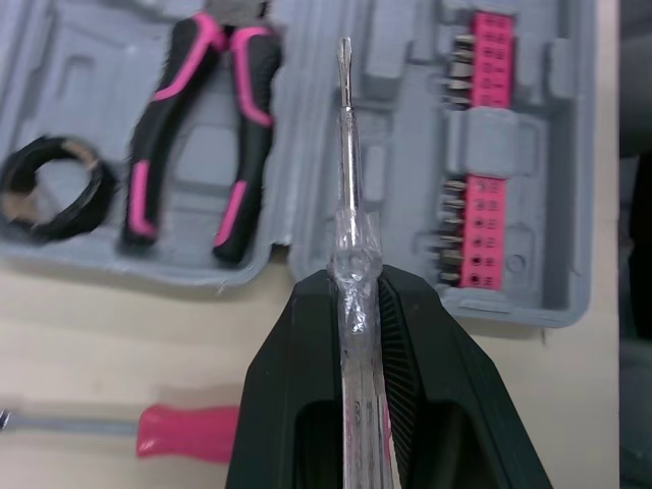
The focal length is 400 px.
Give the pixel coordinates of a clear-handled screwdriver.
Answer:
(347, 183)

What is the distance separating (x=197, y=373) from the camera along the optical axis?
17.7 centimetres

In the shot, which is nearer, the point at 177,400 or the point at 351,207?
the point at 351,207

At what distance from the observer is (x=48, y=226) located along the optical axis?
6.51 inches

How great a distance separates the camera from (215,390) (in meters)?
0.175

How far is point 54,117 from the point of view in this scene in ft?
0.585

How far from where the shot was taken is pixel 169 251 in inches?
6.61

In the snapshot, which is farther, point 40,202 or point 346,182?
point 40,202

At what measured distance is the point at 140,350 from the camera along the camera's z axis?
0.178 meters

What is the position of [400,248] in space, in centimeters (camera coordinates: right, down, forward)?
(3.3, 0.1, 17.6)

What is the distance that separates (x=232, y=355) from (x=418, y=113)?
138 millimetres

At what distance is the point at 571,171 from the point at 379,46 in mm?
103

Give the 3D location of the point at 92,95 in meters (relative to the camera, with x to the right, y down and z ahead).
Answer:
(-0.106, -0.069, 0.182)

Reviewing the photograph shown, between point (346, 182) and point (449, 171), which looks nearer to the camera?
point (346, 182)

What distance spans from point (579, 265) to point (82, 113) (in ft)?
0.750

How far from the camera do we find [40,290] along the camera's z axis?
18.1 cm

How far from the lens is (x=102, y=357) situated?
177mm

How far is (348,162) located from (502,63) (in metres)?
0.120

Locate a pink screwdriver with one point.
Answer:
(183, 429)
